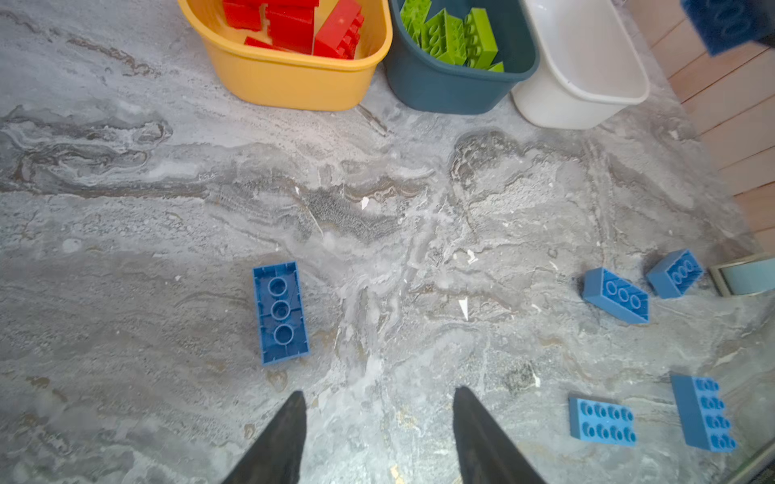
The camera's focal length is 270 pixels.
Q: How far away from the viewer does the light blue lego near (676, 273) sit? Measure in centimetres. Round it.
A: 31 cm
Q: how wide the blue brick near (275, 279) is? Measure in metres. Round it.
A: 0.03 m
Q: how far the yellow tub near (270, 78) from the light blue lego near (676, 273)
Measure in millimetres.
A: 469 mm
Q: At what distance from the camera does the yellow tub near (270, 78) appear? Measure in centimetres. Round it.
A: 22 cm
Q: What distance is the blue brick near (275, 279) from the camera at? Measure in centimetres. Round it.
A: 20 cm
